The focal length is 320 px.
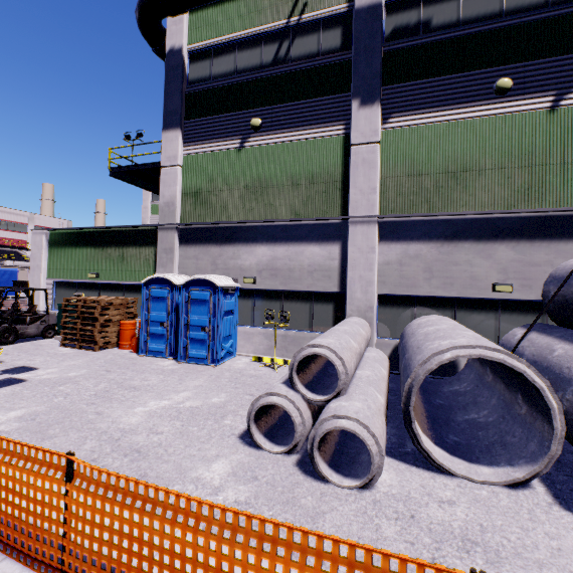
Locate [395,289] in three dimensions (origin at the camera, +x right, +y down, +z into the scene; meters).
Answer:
(3.56, 0.06, 10.70)

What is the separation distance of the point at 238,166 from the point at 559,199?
10396 millimetres

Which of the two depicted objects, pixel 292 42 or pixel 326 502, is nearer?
pixel 326 502

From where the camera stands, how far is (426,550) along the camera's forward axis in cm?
360

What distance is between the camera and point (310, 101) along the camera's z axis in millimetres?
11583

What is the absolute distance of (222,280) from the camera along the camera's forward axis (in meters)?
10.8

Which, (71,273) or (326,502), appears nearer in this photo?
(326,502)

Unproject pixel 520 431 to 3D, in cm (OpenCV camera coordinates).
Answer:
(377, 234, 544)

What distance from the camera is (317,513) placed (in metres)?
4.06

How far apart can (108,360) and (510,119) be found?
14.8 metres

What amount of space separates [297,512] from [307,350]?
2314 mm

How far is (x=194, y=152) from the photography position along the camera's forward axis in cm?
1314

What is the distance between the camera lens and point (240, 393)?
8121 mm

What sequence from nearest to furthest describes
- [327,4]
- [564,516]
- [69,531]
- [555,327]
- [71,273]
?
1. [69,531]
2. [564,516]
3. [555,327]
4. [327,4]
5. [71,273]

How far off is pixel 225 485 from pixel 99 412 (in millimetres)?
3699

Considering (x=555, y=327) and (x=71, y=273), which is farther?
(x=71, y=273)

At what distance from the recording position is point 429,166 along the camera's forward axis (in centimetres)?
1035

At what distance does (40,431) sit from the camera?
5698 millimetres

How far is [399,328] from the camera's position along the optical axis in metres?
10.8

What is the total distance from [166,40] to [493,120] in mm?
13260

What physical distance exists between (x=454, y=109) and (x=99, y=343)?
1467 centimetres

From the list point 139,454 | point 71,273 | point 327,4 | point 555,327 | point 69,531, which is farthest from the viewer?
point 71,273

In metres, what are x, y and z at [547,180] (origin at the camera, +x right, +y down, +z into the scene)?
(7.48, -3.07, 9.40)
